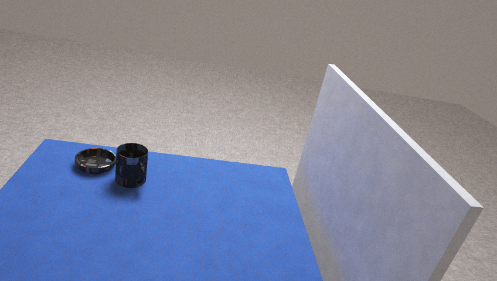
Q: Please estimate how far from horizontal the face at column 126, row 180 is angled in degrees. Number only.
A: 90
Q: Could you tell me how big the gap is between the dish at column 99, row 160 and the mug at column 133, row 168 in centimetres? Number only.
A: 2.2
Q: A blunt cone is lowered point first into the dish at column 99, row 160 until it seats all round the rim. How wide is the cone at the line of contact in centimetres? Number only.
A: 9.9
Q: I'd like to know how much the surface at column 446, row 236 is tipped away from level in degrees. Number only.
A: 90
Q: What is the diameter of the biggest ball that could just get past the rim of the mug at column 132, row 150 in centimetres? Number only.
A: 7.9
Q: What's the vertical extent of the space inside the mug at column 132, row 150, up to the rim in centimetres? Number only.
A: 9.0
